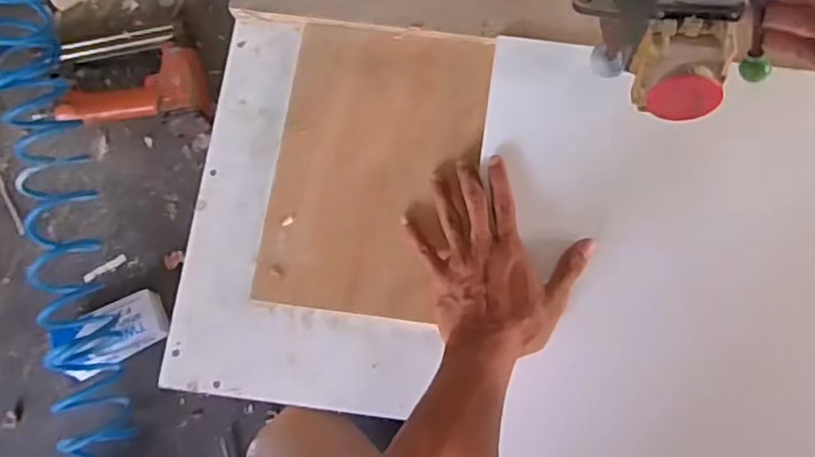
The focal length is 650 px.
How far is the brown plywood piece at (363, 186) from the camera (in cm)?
61.5
